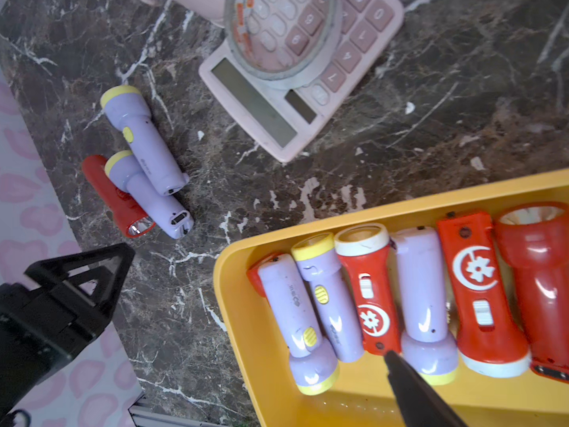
How wide does the hand have to open to take the lilac flashlight at (123, 103)? (in mm) -> 36 millimeters.
I'd like the distance from the camera to the lilac flashlight at (123, 103). (in mm) -> 308 millimeters.
